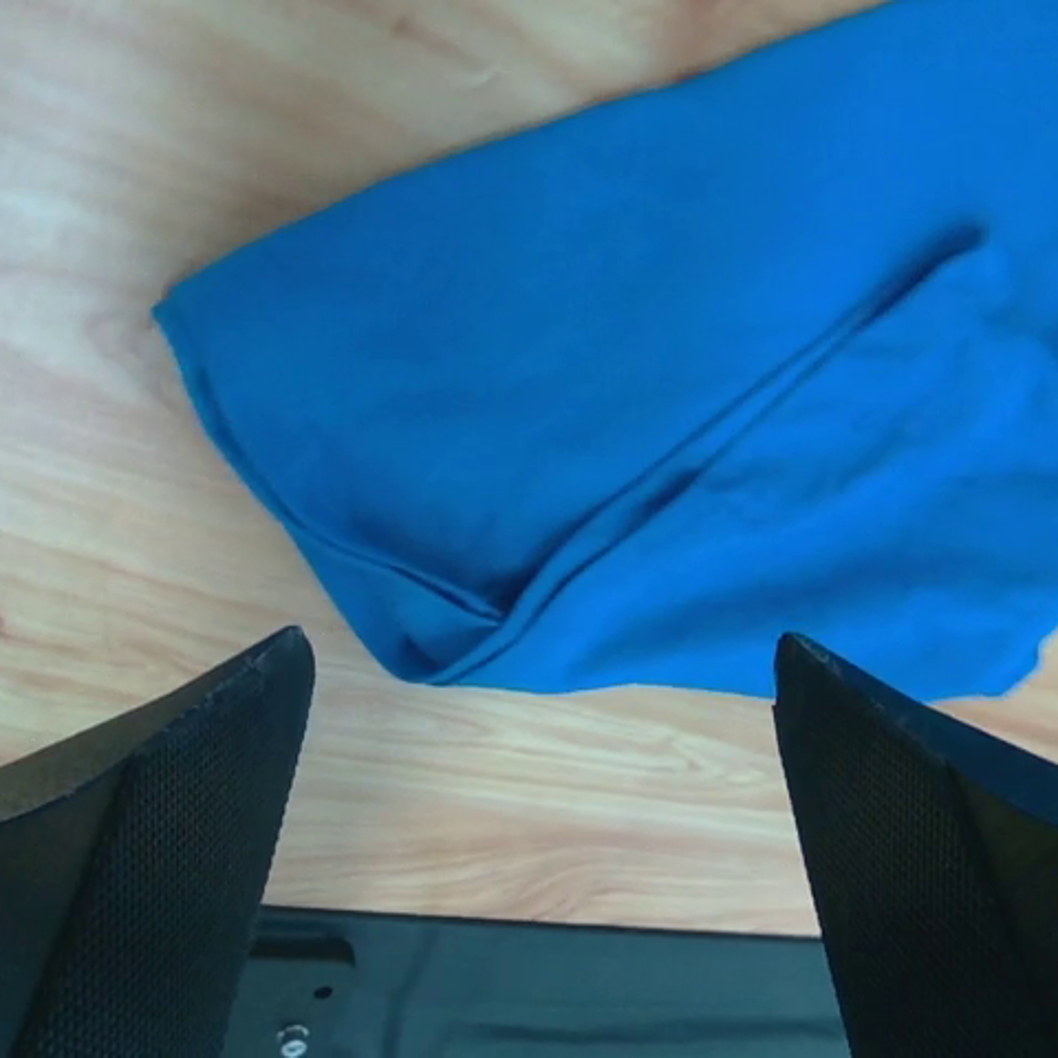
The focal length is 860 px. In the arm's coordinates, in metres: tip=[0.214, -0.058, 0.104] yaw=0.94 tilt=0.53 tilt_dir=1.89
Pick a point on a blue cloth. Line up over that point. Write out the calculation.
Blue cloth: at (832, 340)
Spot straight below the gripper: (437, 481)
Gap right in the picture ~ 0.111 m
Gap up in the picture ~ 0.030 m
Picture right, in the arm's axes = (cos(yaw), sin(yaw)) = (cos(0.94), sin(0.94)) = (0.590, 0.808)
Picture up, in the arm's axes = (-sin(yaw), cos(yaw)) = (-0.808, 0.590)
Move = gap right * picture right + gap up * picture up = 0.111 * (0.590, 0.808) + 0.030 * (-0.808, 0.590) = (0.041, 0.107) m
Target = tip + move = (0.214, -0.058) + (0.041, 0.107) = (0.255, 0.049) m
Distance to move = sqrt(0.041**2 + 0.107**2) = 0.115 m
Lined up already (within 0.02 m)? 0.115 >= 0.02, so no
